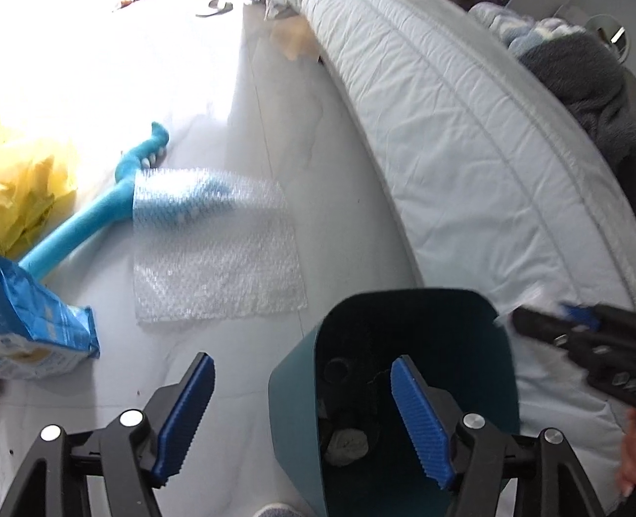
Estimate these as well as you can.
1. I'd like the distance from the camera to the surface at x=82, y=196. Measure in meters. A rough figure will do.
about 0.47 metres
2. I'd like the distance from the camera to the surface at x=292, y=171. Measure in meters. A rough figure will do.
about 0.66 metres
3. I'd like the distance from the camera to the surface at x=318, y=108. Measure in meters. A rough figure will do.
about 0.81 metres
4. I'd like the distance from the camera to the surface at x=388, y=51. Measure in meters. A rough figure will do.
about 0.43 metres
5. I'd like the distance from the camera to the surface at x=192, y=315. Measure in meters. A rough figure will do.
about 0.46 metres
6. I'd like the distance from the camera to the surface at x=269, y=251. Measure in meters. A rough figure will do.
about 0.55 metres
